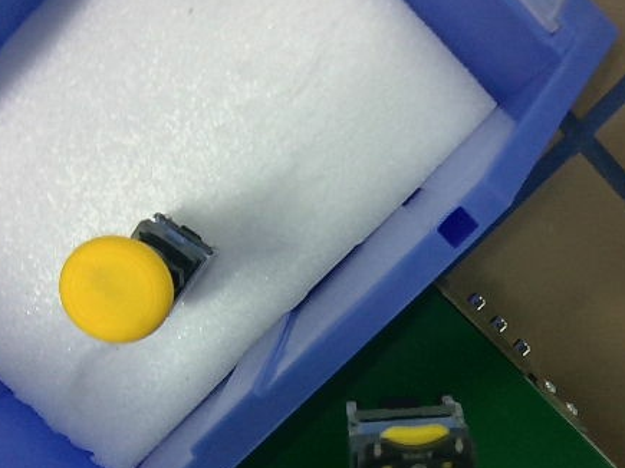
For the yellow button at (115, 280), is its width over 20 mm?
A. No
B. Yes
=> B.
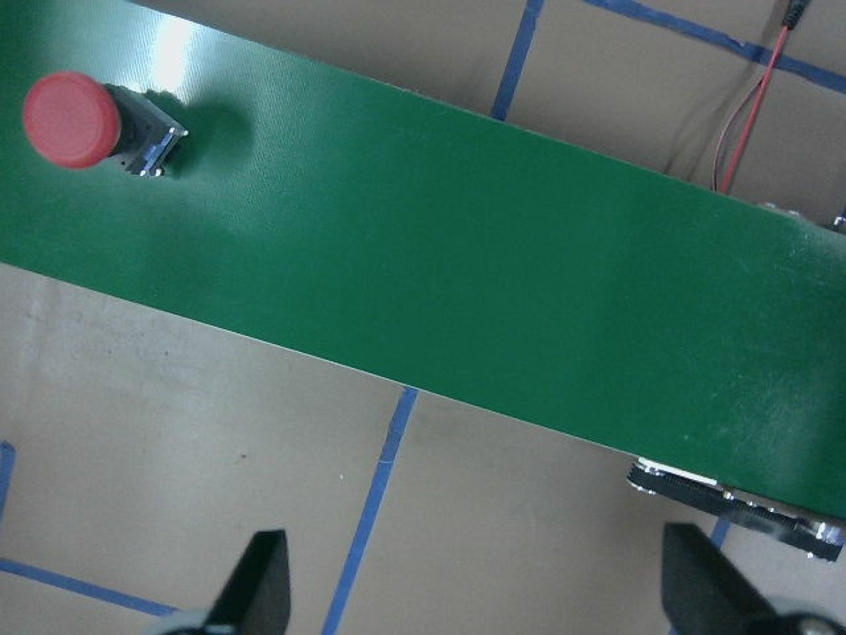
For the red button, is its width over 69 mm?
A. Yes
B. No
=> B.
